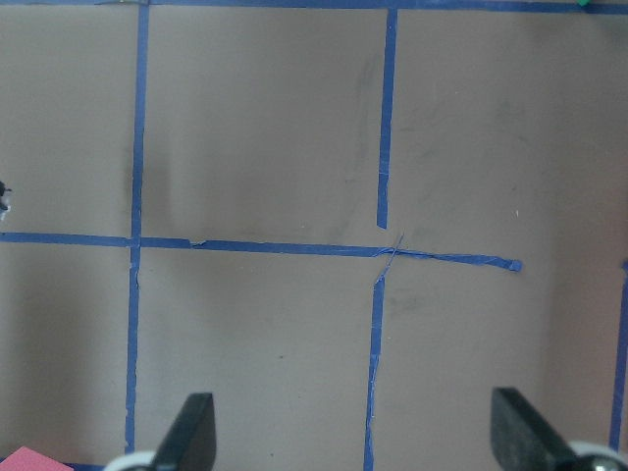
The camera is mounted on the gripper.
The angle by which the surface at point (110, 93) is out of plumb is 90 degrees.
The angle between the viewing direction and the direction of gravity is 3 degrees.
